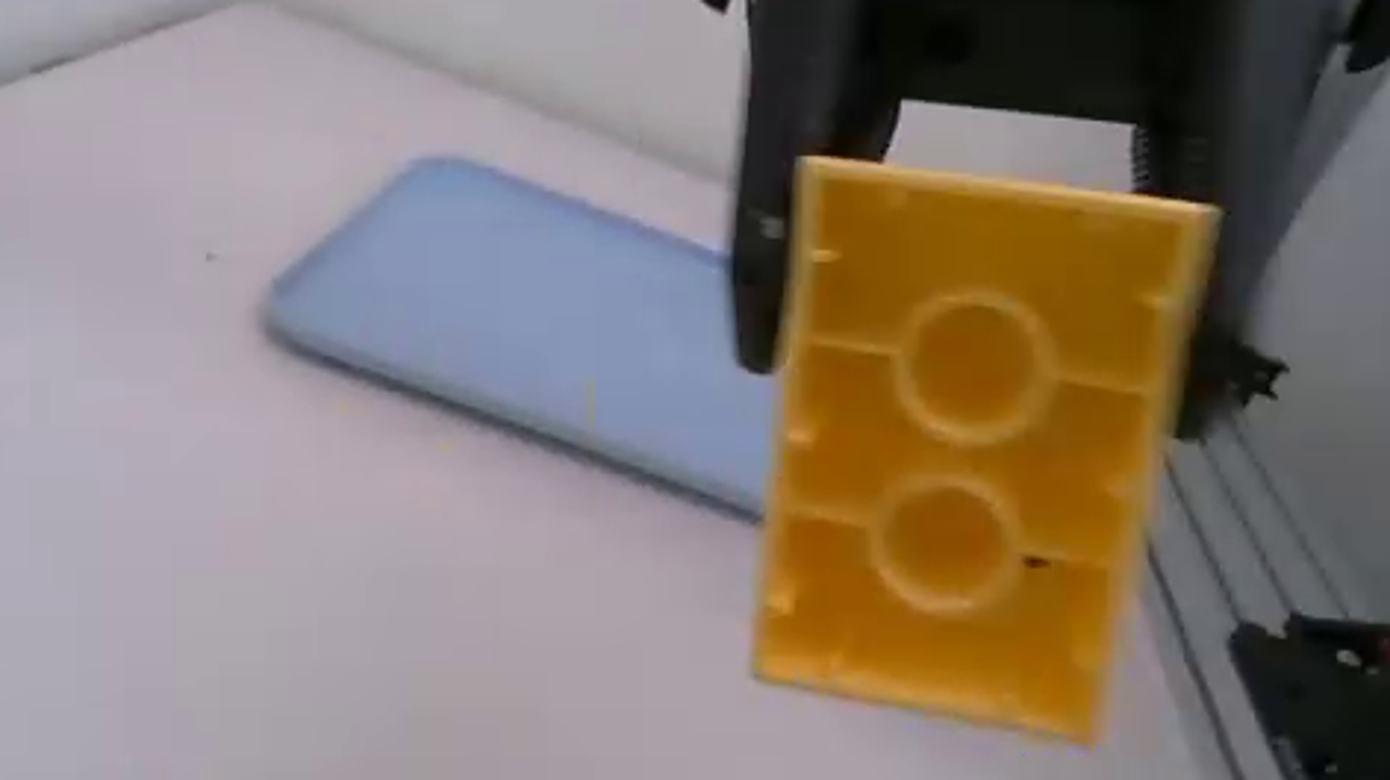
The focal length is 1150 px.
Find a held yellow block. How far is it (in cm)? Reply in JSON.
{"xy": [979, 442], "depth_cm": 9.6}
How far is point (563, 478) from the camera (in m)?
0.52
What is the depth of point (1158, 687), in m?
0.56
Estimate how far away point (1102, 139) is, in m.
0.81
